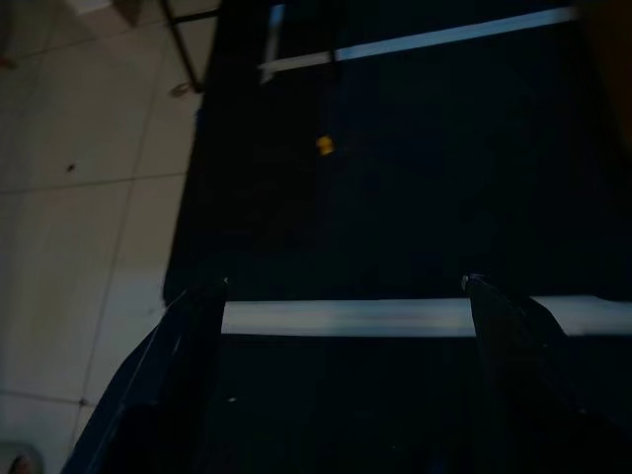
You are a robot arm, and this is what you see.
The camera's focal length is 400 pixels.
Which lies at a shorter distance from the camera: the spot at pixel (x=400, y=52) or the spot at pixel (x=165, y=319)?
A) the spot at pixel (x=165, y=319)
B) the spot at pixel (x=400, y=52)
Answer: A
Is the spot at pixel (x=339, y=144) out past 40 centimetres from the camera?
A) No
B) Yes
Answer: B
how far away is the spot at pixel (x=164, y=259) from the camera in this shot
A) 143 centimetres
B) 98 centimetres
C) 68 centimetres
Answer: B
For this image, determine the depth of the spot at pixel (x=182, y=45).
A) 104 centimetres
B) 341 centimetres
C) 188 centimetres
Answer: A
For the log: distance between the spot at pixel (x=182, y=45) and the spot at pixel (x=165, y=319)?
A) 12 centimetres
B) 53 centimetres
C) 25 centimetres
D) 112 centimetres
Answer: D
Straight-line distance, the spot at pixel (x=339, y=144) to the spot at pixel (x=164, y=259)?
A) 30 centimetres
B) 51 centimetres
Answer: B
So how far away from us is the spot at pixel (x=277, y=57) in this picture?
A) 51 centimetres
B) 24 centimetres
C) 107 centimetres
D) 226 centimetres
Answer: C
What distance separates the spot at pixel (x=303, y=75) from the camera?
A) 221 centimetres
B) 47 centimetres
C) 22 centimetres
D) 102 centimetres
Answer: D
